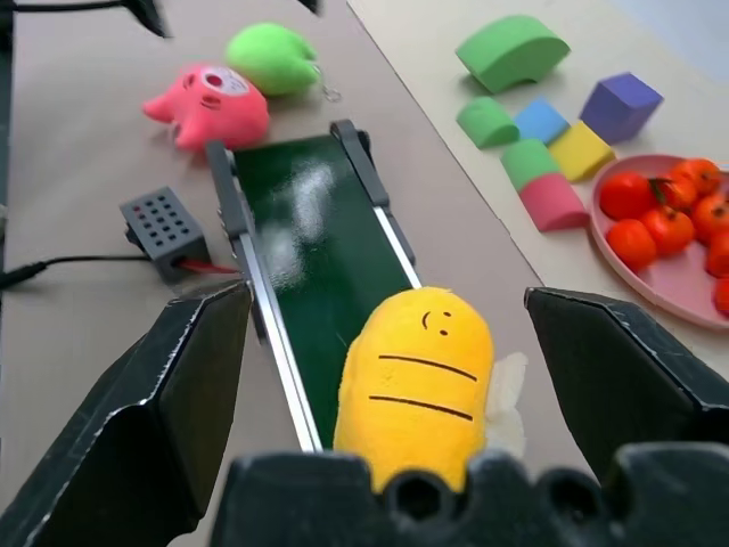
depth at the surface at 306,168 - 32.0 cm
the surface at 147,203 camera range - 32.8 cm
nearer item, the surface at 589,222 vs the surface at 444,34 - the surface at 589,222
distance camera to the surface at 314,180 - 31.4 cm
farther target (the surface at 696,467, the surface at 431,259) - the surface at 431,259
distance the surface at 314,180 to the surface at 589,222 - 24.4 cm
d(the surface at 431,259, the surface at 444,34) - 36.1 cm
